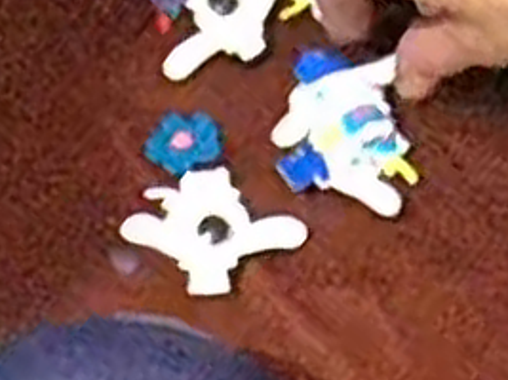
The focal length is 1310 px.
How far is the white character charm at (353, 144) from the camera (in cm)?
44.0
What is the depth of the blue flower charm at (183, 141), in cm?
44.5
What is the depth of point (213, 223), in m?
0.430
